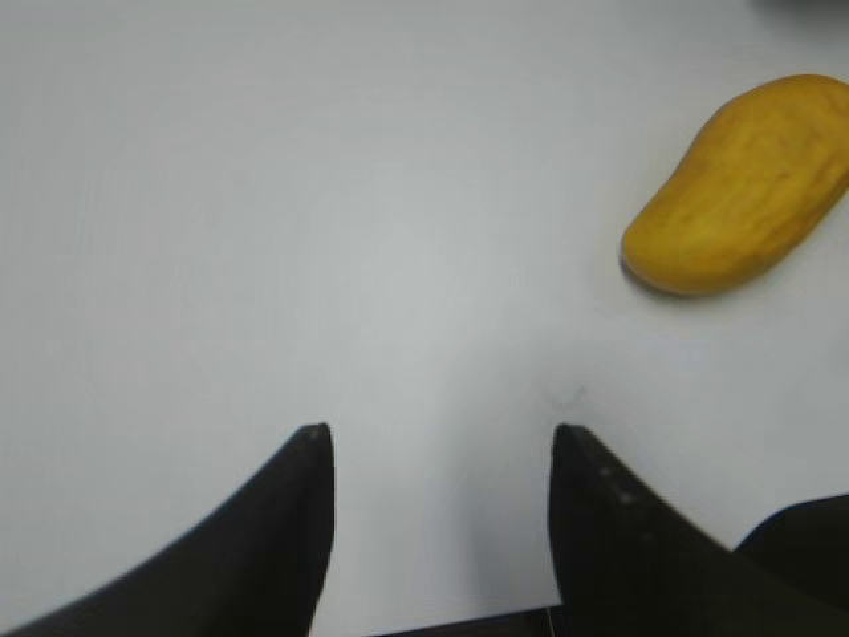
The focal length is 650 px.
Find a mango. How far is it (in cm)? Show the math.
Pixel: (740, 183)
Opposite edges: (695, 139), (804, 238)
Apparent size = √((804 - 695)² + (238 - 139)²) = 147 px
Physical size ≈ 5.7 cm
Distance from the camera = focal length × physical size / apparent size = 650 × 5.7 / 147 = 25.2 cm
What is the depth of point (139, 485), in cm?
28.4
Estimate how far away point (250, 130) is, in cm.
31.3
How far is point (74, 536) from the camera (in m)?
0.280
